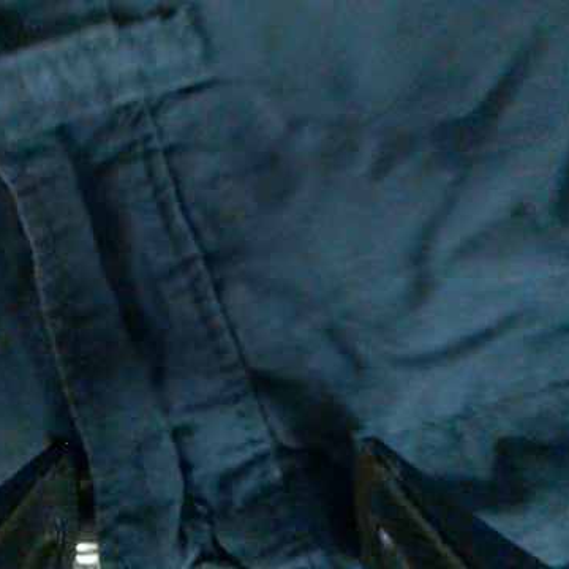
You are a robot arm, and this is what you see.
The remaining forward travel before the fingers are even with the darker grey-black fabric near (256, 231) is 1.4 centimeters.
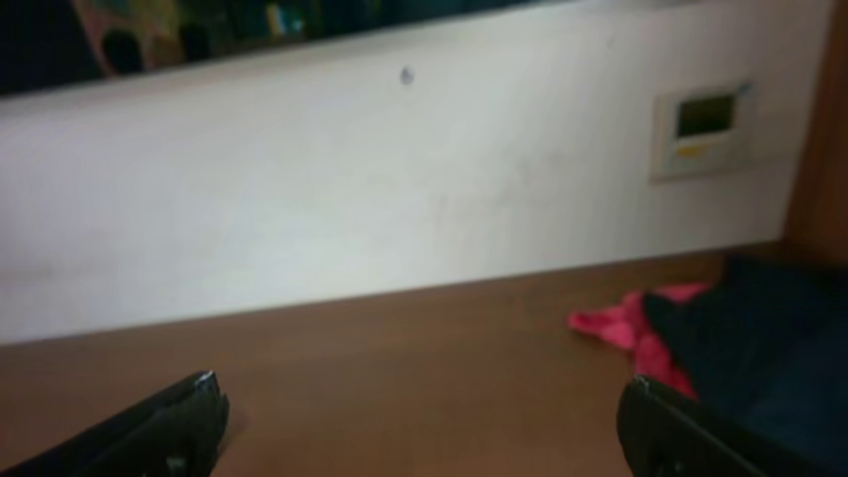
The remaining forward travel before the fingers are even with the navy fabric near (755, 338) is 25.9 centimeters.
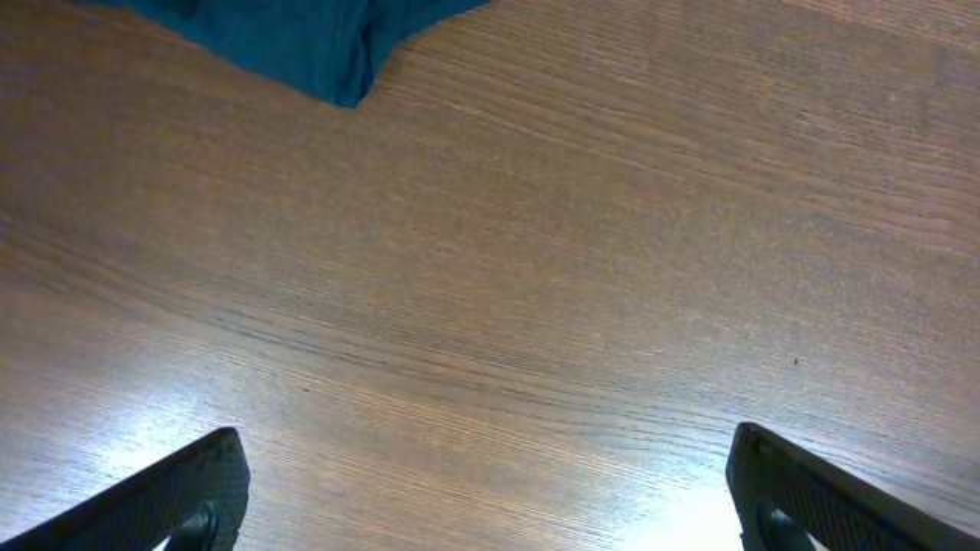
The remaining forward travel before the fingers are even with the navy fabric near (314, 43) is 20.5 centimeters.
